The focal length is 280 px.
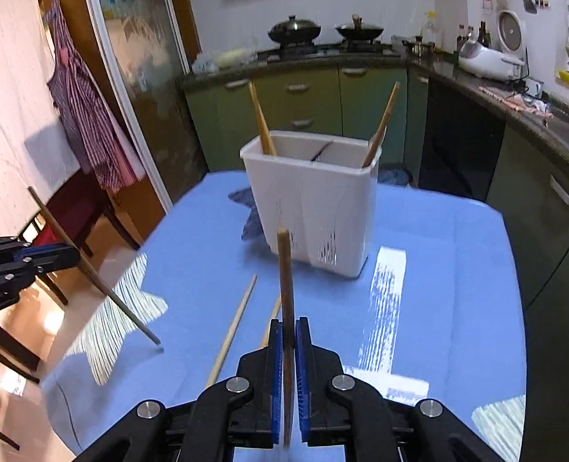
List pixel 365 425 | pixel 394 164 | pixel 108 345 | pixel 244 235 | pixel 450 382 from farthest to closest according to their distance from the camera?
pixel 394 164 > pixel 244 235 > pixel 108 345 > pixel 450 382 > pixel 365 425

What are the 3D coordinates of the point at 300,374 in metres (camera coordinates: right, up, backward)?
(0.005, -0.047, -0.085)

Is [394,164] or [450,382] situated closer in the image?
[450,382]

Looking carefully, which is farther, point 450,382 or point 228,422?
point 450,382

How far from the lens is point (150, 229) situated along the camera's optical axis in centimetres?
145.0

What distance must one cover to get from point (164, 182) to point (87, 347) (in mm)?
1077

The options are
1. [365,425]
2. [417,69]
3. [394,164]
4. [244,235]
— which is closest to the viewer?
[365,425]

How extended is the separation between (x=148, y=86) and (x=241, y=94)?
0.54 metres

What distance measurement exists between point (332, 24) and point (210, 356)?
6.958ft

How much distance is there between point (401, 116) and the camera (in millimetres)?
1526

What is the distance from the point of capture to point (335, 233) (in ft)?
1.02

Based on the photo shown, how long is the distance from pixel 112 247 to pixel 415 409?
6.691 feet

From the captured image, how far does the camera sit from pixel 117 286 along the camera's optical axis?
15.87 inches

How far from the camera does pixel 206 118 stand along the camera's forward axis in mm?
1582

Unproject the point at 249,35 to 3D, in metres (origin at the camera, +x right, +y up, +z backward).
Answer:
(-0.242, 1.411, -1.660)

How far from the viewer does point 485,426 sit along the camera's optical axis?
7.05 inches

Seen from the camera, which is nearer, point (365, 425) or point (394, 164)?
point (365, 425)

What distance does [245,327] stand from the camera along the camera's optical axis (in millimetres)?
320

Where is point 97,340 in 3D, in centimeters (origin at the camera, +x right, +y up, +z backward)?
(-27.6, -15.3, -32.7)

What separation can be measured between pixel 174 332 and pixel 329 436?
315 mm

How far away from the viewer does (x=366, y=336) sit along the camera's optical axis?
0.29 metres

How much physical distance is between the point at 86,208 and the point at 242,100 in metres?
1.04

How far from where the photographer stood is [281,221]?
34.3 centimetres
